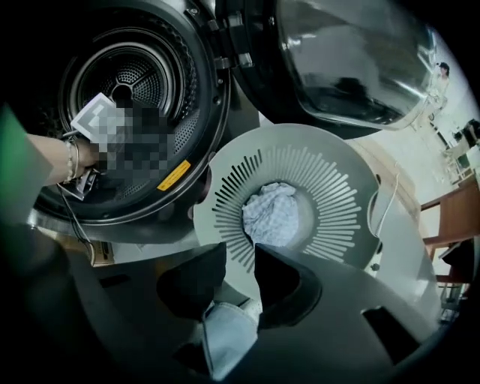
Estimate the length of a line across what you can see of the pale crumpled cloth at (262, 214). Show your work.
Physical span ~ 20.4 cm
Edge pixels: (242, 214), (298, 214)
Span in pixels = 298 - 242 = 56 px
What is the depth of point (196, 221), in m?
0.190
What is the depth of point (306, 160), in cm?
28.1
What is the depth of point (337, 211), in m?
0.248
